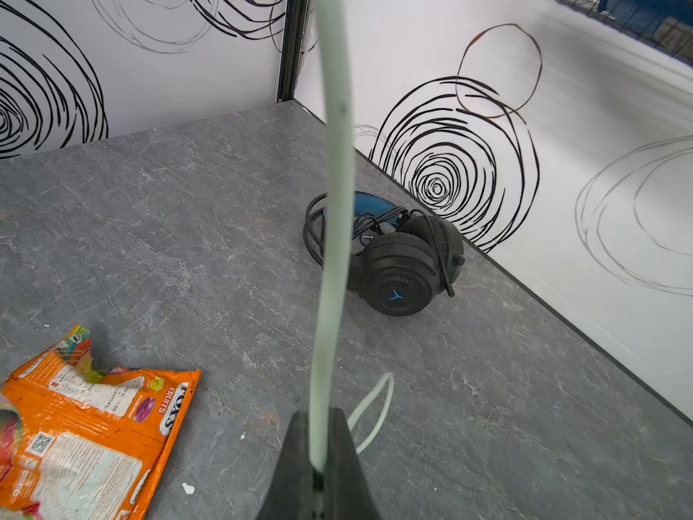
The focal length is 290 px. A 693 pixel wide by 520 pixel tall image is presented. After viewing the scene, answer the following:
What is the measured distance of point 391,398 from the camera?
13.17 inches

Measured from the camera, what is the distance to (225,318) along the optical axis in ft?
1.064

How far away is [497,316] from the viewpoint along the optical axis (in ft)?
1.521

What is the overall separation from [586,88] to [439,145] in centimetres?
20.4

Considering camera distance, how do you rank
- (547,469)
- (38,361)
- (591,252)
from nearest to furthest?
(38,361), (547,469), (591,252)

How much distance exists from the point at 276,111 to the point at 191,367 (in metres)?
0.537

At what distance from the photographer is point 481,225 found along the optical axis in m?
0.571

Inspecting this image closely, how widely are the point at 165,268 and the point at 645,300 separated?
66.1cm

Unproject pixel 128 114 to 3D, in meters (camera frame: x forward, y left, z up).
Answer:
(0.488, 0.399, 0.250)

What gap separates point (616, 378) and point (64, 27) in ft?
3.005

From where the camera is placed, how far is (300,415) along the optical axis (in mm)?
86

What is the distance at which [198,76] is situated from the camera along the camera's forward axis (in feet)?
1.787

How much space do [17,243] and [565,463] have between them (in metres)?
0.668

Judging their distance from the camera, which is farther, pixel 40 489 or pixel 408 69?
pixel 408 69

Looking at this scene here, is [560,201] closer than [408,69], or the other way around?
[560,201]

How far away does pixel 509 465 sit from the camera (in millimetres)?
335

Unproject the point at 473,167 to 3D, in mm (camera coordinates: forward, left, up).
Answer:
(544, -221, 153)

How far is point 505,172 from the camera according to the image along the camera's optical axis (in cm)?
51.7

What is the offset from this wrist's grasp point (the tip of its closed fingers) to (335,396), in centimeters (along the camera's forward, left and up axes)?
(22.2, 0.2, -8.9)

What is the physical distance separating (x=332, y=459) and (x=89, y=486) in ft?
0.775

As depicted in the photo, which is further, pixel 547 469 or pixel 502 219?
pixel 502 219

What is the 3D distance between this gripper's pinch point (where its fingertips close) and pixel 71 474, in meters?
0.221

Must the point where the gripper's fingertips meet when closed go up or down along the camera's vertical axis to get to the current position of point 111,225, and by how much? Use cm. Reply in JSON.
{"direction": "up", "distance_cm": 9.2}

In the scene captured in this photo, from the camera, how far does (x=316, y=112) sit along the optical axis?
70.6cm

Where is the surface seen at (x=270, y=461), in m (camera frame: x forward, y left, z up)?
(0.262, 0.072, -0.174)

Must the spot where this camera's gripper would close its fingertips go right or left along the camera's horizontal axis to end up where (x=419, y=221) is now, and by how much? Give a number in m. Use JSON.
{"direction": "right", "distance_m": 0.107}

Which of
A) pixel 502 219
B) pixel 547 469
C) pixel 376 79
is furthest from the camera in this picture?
pixel 376 79
